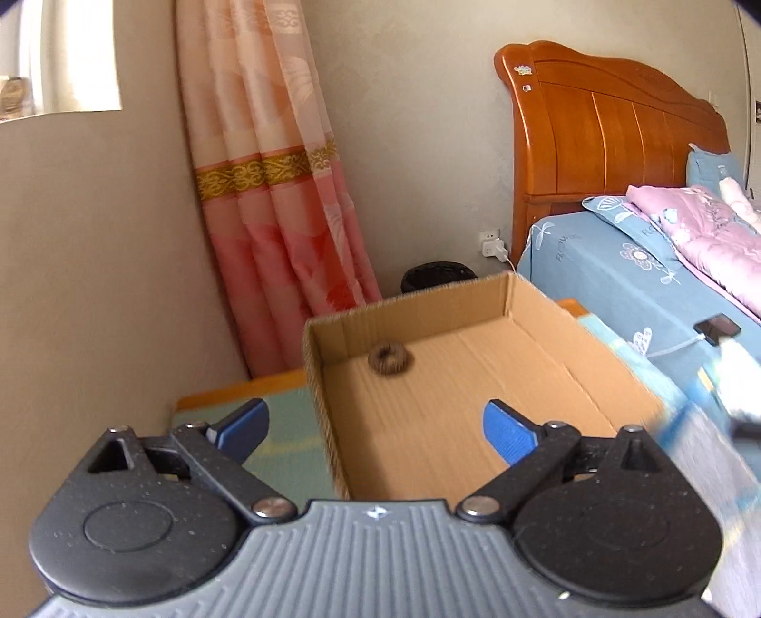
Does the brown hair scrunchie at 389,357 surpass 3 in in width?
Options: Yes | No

No

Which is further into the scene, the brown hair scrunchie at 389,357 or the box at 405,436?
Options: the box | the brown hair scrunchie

the brown hair scrunchie

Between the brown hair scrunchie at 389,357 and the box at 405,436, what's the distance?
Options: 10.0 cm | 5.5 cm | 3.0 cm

10.0 cm

